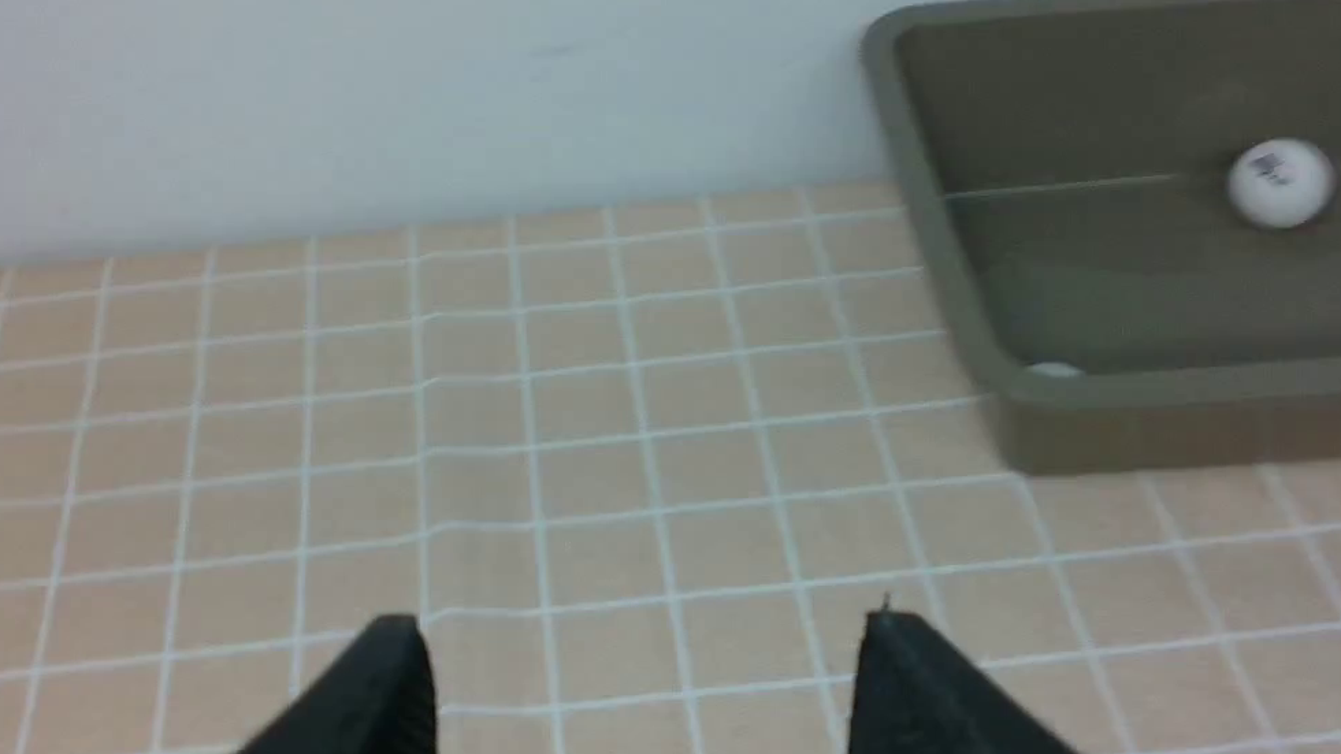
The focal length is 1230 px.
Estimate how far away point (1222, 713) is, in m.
0.430
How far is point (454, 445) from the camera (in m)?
0.513
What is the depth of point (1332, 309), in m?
0.550
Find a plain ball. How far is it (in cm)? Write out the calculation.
Position in the image: (1282, 174)
Edge pixels: (1281, 138), (1281, 227)
Size in pixels = 227 - 138 = 89 px
True size ≈ 4.1 cm
Depth = focal length * true size / size in pixels = 1230 * 4.1 / 89 = 56.7 cm
